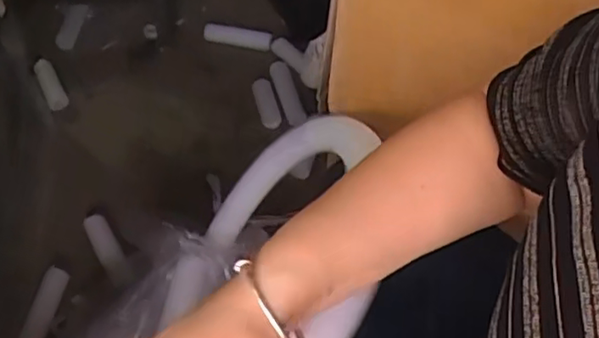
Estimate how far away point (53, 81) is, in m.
1.358
